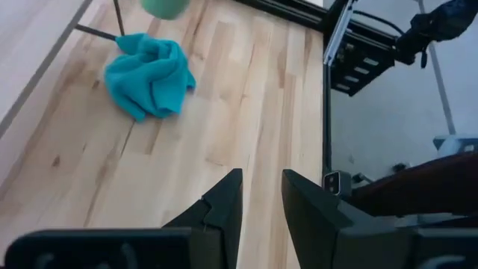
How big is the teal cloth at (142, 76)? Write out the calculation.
Physical span: about 14.9 cm
Edges: (104, 82), (190, 69)
Apparent span = sqrt((190 - 104)^2 + (82 - 69)^2) = 87 px
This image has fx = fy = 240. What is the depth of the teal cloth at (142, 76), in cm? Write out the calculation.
Depth = focal length * physical span / apparent span = 240 * 14.9 / 87 = 41.1 cm
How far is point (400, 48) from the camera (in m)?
0.672
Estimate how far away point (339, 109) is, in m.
1.702
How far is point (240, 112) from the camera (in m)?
0.482
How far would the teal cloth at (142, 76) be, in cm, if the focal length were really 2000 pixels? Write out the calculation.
Depth = focal length * physical span / apparent span = 2000 * 14.9 / 87 = 342.5 cm
